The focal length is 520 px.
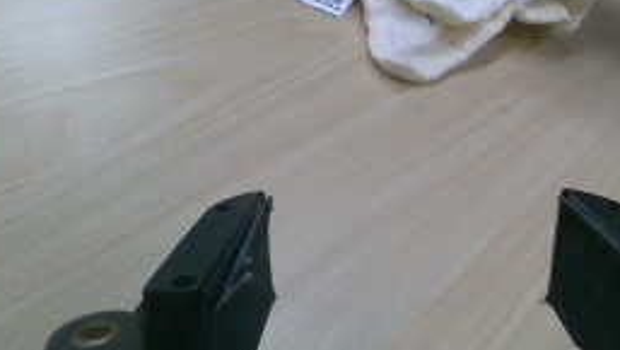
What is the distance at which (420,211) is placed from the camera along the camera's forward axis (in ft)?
0.670

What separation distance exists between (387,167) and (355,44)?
8.4 cm

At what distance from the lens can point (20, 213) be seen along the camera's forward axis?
176mm

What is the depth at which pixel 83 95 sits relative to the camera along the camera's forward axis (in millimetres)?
215

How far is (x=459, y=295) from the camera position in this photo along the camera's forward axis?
0.182m

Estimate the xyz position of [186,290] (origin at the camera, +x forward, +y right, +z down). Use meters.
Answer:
(0.067, -0.015, 0.015)

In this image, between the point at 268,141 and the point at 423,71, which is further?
the point at 423,71

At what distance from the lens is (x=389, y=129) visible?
23.3cm

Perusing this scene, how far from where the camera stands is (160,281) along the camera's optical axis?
2.76 inches

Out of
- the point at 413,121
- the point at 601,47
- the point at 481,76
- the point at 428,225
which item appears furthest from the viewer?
the point at 601,47

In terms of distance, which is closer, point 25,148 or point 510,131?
point 25,148

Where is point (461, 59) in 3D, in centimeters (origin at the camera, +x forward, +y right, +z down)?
(27.2, 8.1, -6.1)

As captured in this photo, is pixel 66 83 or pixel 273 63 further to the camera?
pixel 273 63

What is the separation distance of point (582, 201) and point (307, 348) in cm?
9.9

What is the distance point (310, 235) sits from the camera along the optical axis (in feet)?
0.618

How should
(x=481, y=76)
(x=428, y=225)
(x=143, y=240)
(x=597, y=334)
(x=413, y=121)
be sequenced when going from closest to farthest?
1. (x=597, y=334)
2. (x=143, y=240)
3. (x=428, y=225)
4. (x=413, y=121)
5. (x=481, y=76)

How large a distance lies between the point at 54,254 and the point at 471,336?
13.7 cm

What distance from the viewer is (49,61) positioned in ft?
0.732

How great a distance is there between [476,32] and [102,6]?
18.5 centimetres

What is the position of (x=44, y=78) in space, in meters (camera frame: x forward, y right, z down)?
(0.217, -0.103, -0.038)

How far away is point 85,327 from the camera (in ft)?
0.226

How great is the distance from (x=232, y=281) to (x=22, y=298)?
109mm

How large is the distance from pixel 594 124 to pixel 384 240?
15.1cm
